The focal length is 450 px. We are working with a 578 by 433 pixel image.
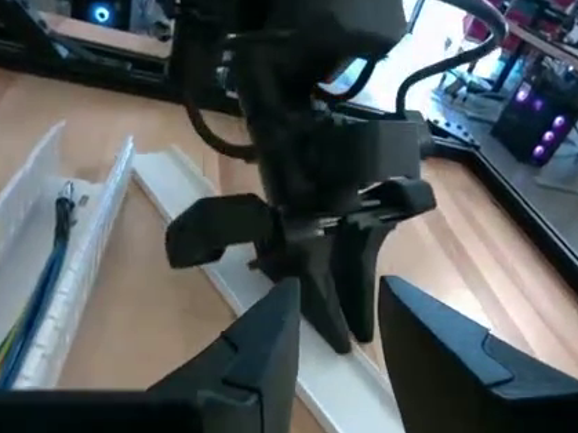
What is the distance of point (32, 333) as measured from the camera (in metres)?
0.222

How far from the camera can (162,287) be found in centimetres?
27.3

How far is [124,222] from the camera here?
0.308 metres

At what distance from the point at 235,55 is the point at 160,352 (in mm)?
169

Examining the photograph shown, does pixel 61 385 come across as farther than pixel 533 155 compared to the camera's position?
No

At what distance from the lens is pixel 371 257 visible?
0.284 meters

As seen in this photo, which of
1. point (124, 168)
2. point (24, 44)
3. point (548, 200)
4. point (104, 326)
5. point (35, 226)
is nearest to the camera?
point (104, 326)

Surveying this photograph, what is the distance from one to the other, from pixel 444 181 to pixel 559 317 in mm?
203

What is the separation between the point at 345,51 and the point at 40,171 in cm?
21.5

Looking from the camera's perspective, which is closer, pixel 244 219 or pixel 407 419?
pixel 407 419

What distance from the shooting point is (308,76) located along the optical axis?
0.250 meters

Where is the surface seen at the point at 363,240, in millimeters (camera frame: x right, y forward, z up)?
(47, 277, -15)

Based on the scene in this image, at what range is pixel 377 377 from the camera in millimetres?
265

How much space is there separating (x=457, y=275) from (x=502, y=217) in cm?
15.6

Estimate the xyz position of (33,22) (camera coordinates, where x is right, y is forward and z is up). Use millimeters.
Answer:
(-227, 412, 173)

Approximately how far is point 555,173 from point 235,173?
124.87 inches

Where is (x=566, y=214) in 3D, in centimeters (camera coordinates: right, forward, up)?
(161.1, 250.2, 1.3)

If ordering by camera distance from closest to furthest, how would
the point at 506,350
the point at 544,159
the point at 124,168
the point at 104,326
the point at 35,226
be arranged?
the point at 506,350
the point at 104,326
the point at 35,226
the point at 124,168
the point at 544,159

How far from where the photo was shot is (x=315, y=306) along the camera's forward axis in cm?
27.7

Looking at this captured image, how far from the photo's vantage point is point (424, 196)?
0.981 ft

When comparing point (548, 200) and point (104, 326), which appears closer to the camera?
point (104, 326)

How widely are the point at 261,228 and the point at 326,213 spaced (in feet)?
0.130

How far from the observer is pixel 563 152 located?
10.481ft
